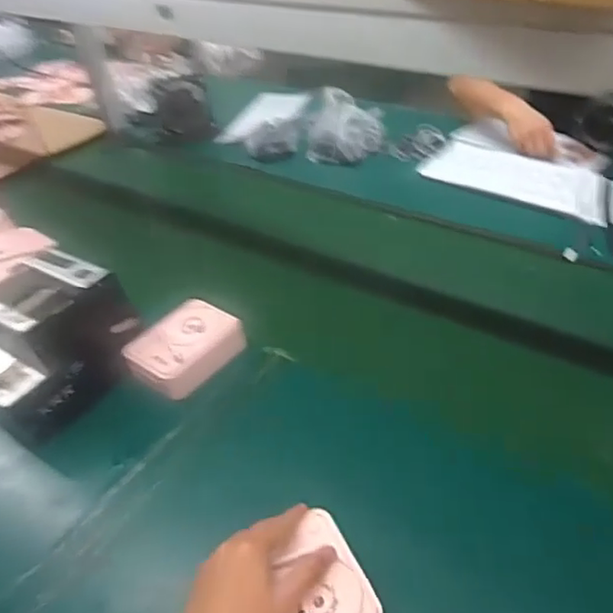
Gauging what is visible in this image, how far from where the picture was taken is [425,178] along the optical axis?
106.9 cm

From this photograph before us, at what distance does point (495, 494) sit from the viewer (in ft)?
2.314

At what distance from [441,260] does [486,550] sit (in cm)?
54.8

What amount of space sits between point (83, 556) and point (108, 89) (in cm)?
109.5

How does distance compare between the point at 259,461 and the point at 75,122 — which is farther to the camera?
the point at 75,122

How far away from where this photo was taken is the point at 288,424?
30.57 inches

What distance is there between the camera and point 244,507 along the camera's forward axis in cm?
74.4

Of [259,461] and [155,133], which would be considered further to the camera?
[155,133]

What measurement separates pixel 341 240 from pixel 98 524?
658 mm

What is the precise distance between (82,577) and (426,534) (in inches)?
15.14

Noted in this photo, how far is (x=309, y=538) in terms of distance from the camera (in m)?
0.554

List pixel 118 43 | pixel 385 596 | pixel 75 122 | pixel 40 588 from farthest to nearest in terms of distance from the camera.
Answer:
pixel 118 43
pixel 75 122
pixel 385 596
pixel 40 588

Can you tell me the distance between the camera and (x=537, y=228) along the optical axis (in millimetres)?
976

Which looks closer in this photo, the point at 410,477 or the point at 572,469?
the point at 572,469

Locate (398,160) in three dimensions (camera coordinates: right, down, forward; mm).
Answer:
(197, -296, 1193)

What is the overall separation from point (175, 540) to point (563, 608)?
1.460 ft

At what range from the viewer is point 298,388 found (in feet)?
2.578

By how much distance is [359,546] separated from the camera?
2.449 ft

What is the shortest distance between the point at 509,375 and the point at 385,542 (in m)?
0.262

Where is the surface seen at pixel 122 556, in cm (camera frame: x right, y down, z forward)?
(-18.7, 26.6, 66.8)

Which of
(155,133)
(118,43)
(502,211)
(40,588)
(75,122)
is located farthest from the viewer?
(118,43)

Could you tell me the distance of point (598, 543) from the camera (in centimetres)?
61.7

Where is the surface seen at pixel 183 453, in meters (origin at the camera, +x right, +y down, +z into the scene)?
(-0.136, 0.173, 0.729)
